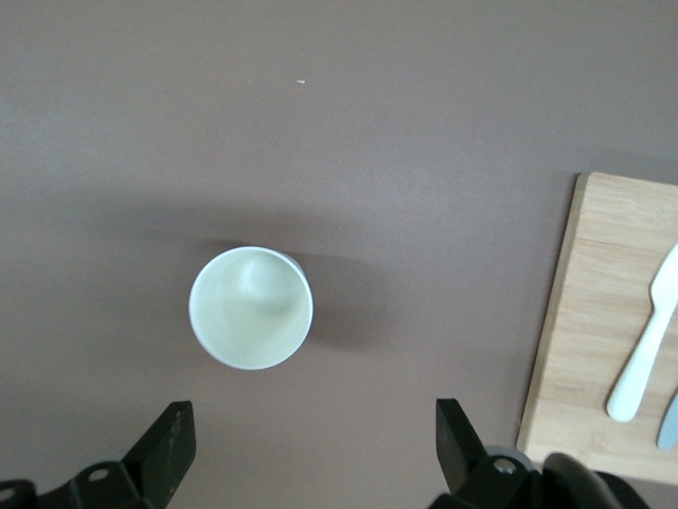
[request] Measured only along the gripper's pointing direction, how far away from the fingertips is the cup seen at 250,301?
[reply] 159 millimeters.
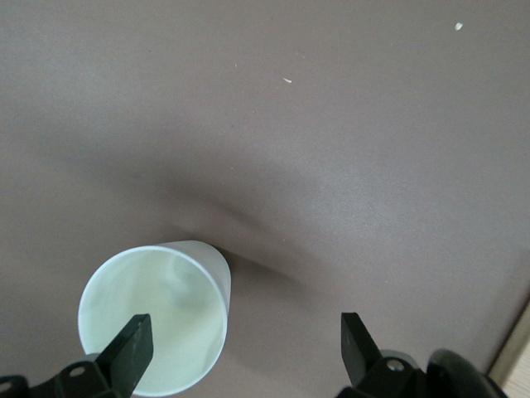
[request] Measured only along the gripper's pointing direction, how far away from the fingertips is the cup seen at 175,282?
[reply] 68 millimeters.
